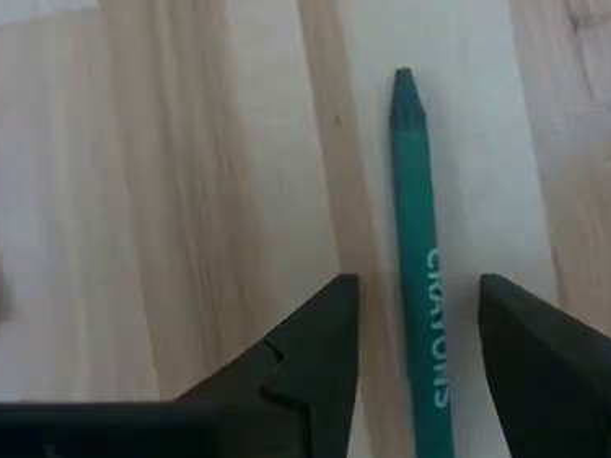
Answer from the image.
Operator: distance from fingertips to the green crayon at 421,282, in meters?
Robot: 0.003 m
